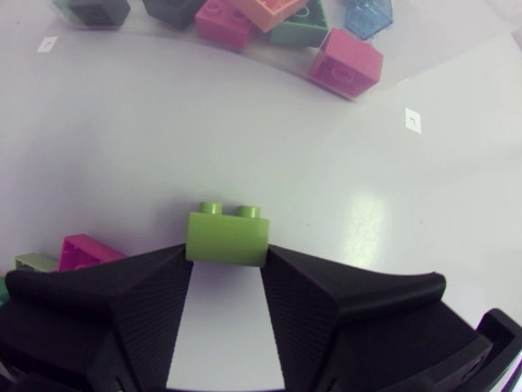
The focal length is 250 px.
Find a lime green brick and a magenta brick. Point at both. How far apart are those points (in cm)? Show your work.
Lime green brick: at (225, 237), depth: about 9.2 cm
Magenta brick: at (346, 66), depth: about 10.1 cm
Gap across the image: about 9.7 cm
Depth gap = 10.1 - 9.2 = 0.9 cm
Total distance = sqrt(gap across the image^2 + depth gap^2) = sqrt(9.7^2 + 0.9^2) = 9.7 cm
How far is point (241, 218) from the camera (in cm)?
9.3
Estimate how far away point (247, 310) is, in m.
0.120
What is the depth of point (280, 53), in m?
0.116
